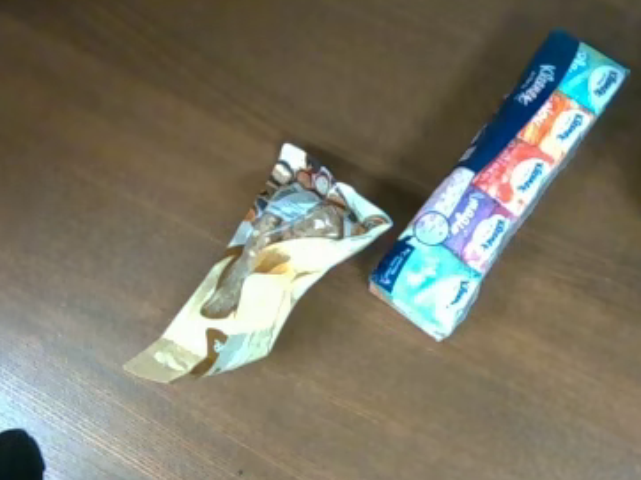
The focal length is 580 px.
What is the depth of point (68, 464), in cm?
43.8
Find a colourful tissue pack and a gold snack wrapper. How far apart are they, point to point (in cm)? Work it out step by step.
Colourful tissue pack: at (427, 275), depth: about 41.9 cm
Gold snack wrapper: at (310, 224), depth: about 43.2 cm
Difference in the image plane: about 9.4 cm
Depth difference = 43.2 - 41.9 = 1.3 cm
Total distance = sqrt(difference in the image plane^2 + depth difference^2) = sqrt(9.4^2 + 1.3^2) = 9.5 cm
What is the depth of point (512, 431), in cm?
45.7
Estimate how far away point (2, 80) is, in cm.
50.5
